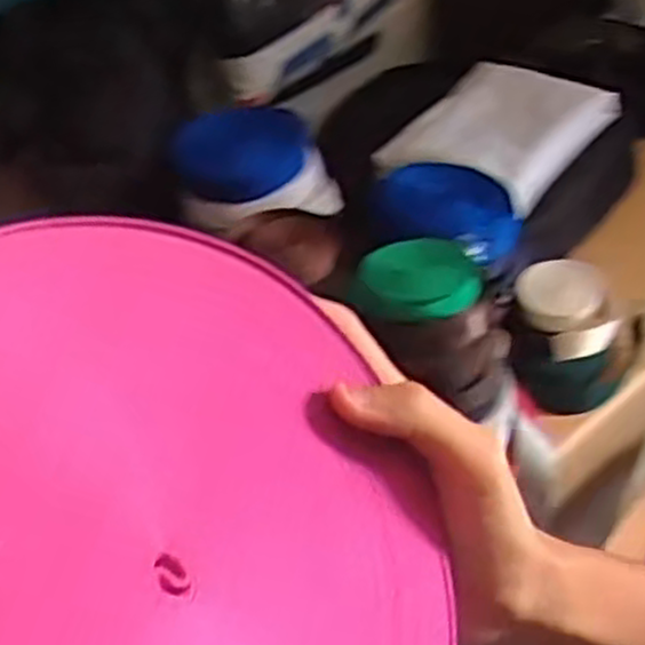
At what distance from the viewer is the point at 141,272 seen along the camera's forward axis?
0.931 feet

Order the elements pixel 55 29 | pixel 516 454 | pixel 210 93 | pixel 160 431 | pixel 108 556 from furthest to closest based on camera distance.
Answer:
pixel 210 93 > pixel 55 29 > pixel 516 454 > pixel 160 431 > pixel 108 556

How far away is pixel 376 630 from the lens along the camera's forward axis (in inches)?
11.23

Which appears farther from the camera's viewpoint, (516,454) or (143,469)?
(516,454)

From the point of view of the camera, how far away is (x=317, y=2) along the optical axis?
132.4 centimetres

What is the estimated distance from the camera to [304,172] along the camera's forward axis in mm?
1128

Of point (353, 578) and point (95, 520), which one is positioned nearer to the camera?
point (95, 520)

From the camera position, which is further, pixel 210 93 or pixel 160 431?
pixel 210 93

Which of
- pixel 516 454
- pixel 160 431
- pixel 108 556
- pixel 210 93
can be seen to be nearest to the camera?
pixel 108 556

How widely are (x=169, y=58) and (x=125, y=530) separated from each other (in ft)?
3.392

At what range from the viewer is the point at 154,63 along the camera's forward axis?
114.5 centimetres

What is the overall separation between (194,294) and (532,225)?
2.768 feet

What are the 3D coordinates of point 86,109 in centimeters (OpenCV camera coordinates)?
(-29.3, -26.6, 113.6)

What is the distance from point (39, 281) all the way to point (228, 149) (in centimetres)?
87.8

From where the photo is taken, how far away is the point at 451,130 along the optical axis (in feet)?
3.686

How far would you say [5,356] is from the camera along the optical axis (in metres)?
0.252

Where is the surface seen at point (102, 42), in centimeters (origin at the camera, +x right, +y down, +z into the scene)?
(-26.1, -33.2, 107.6)

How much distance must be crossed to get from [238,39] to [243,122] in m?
0.212

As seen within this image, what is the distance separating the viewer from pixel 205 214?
1089mm

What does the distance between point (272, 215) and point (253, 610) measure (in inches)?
29.83

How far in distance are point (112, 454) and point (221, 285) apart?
0.067 meters

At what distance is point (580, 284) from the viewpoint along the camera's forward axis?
3.166ft

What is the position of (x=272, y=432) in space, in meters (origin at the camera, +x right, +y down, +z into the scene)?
(-0.016, 0.035, 0.293)
